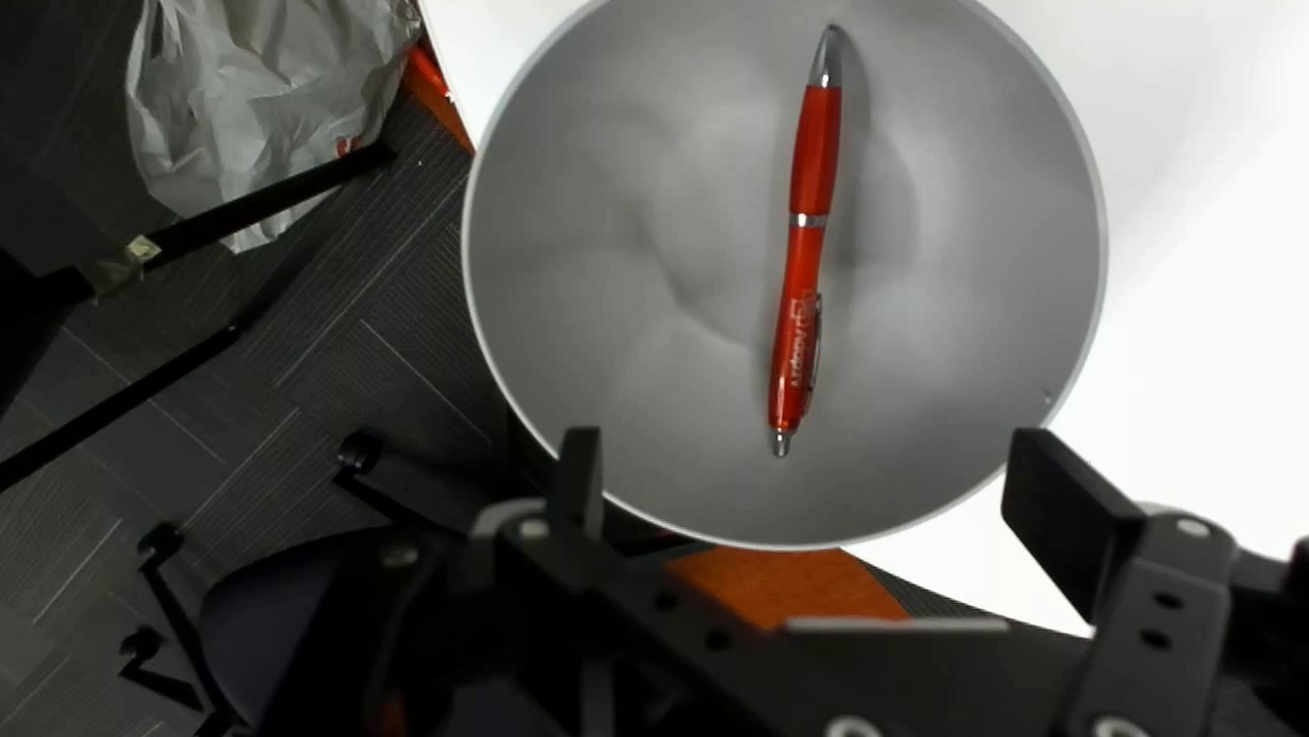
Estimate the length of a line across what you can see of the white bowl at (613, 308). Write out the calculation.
Actual span ≈ 16.8 cm
Edge pixels: (464, 275), (1104, 275)
Span in pixels = 1104 - 464 = 640 px
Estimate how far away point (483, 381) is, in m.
1.272
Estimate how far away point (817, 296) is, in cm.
26.1
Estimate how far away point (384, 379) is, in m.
1.314
